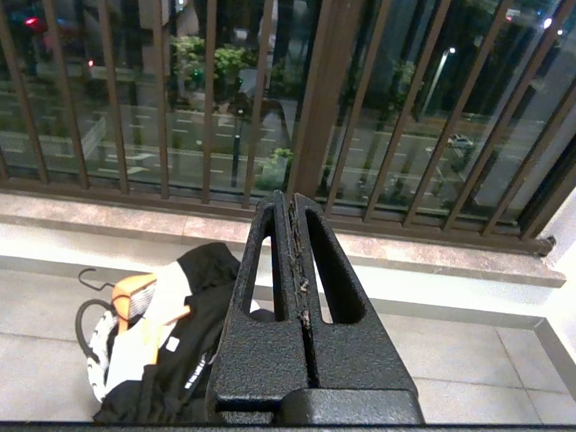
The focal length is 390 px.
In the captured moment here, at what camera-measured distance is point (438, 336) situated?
4.460 ft

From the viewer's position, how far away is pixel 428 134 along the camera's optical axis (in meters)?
1.078

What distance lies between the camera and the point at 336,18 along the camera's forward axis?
0.878 metres

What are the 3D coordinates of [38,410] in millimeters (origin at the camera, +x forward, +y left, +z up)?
(957, 652, -509)

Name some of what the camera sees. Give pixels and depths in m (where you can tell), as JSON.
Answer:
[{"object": "hanger", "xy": [129, 290]}, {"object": "garment", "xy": [181, 348], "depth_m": 0.791}]

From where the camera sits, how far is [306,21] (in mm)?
904

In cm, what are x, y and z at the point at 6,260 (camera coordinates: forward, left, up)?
(123.3, 94.8, -14.9)

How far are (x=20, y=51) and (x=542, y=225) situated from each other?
1563 mm

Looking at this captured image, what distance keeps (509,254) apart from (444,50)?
27.96 inches

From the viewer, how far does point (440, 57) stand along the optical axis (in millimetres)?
941

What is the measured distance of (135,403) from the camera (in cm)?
69.6

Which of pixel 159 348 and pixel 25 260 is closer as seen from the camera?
pixel 159 348

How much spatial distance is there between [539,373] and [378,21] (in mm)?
1211

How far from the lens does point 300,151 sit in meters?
1.090

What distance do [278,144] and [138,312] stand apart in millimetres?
594

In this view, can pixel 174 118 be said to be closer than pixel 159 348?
No

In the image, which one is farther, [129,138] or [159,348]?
[129,138]

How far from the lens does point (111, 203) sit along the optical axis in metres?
1.186
